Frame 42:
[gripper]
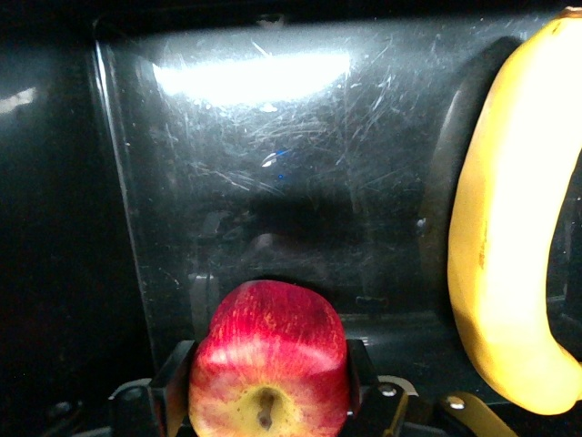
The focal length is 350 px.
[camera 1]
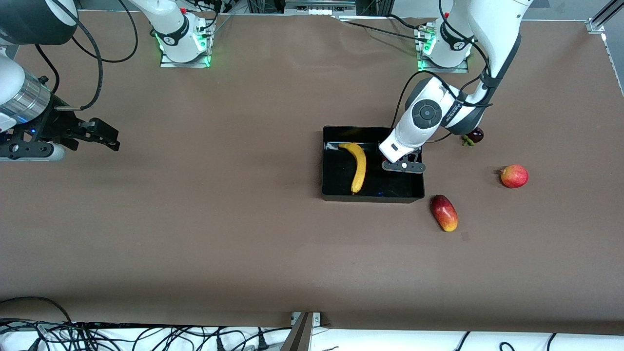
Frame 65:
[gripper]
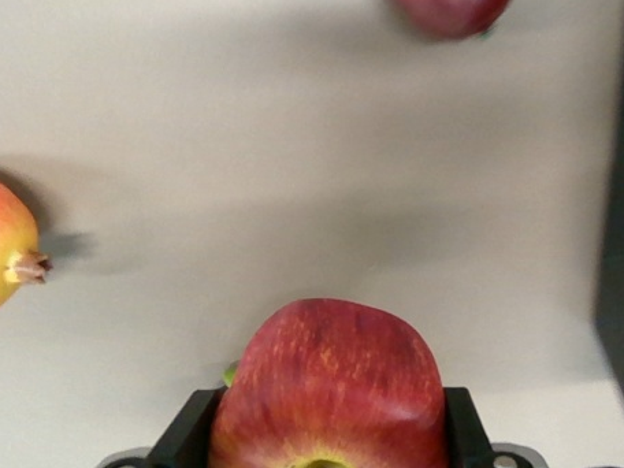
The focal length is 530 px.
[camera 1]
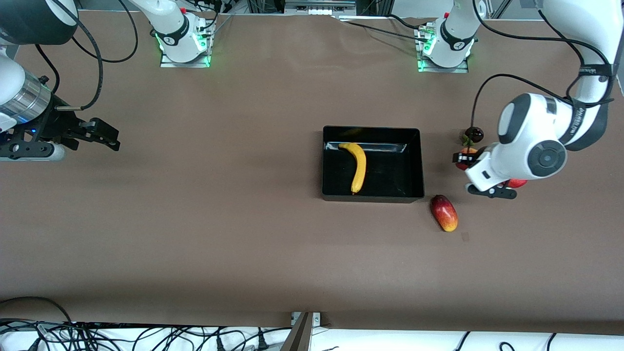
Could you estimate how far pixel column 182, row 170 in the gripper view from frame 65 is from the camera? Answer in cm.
about 28.6 centimeters
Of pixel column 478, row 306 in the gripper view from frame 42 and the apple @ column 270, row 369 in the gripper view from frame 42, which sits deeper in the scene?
pixel column 478, row 306 in the gripper view from frame 42
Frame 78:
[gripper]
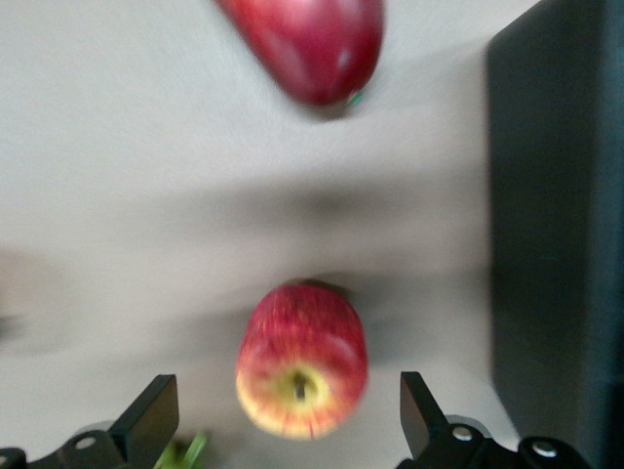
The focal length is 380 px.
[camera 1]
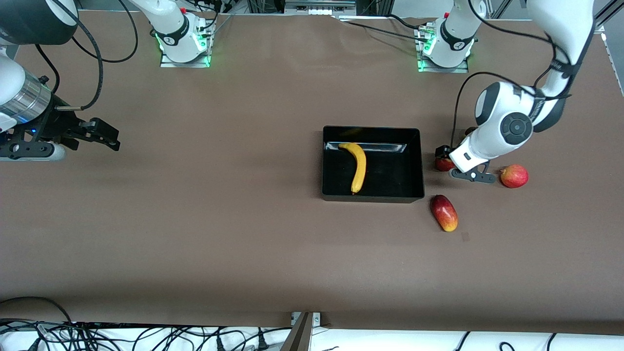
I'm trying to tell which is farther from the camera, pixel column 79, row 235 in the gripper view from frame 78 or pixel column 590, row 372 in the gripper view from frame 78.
pixel column 79, row 235 in the gripper view from frame 78
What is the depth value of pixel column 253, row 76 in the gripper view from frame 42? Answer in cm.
about 16.1 centimeters
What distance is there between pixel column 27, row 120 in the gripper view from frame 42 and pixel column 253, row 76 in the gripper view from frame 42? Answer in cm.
about 8.9 centimeters
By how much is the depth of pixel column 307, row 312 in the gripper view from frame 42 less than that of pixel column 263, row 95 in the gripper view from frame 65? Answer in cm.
11.6 centimeters
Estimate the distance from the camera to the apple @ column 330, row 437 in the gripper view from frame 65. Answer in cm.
about 12.7 centimeters
